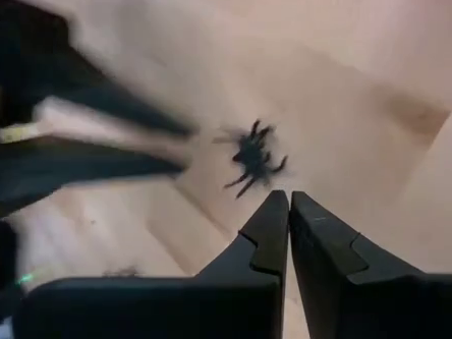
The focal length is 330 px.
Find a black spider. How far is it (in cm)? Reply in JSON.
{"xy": [251, 156], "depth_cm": 12.9}
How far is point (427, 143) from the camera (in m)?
0.087
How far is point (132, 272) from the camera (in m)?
0.221
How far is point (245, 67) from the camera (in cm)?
12.3
